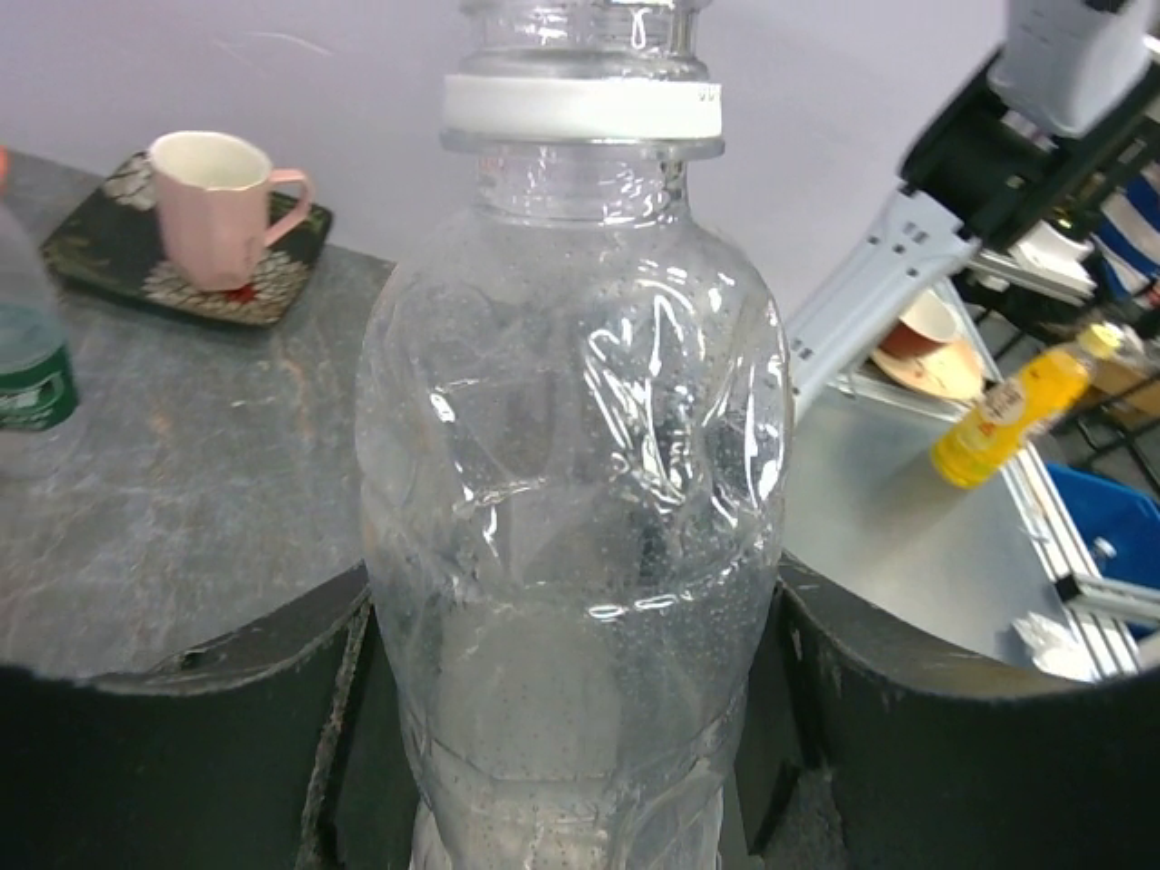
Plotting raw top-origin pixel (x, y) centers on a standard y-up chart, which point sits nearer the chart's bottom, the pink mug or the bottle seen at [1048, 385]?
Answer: the pink mug
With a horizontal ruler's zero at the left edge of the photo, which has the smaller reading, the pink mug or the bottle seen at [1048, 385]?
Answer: the pink mug
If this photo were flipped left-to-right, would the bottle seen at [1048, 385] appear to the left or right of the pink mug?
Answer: left
